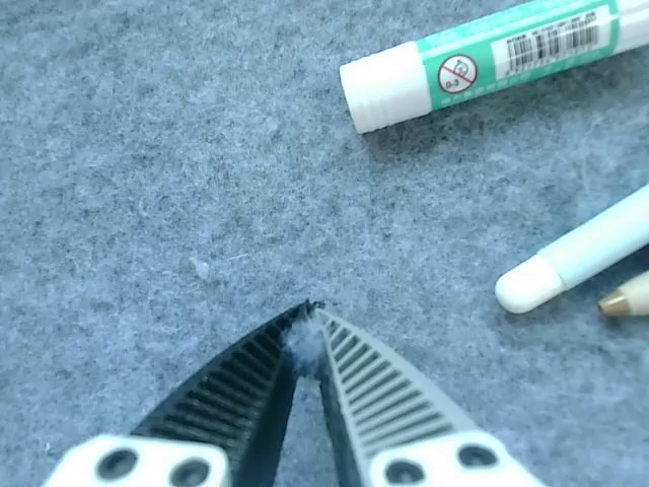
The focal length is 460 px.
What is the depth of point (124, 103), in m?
0.155
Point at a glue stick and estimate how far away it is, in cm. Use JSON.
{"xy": [487, 61], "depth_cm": 11.9}
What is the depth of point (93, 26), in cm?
16.1
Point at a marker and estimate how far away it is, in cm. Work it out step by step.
Position in the image: (573, 259)
Edges: (567, 233), (592, 275)
Size in the image = √((592 − 567)² + (275 − 233)²) = 49 px
Actual size ≈ 1.2 cm
Depth = focal length × actual size / size in the image = 460 × 1.2 / 49 = 11.3 cm
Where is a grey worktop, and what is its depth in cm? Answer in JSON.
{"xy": [153, 152], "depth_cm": 15.2}
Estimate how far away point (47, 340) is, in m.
0.158
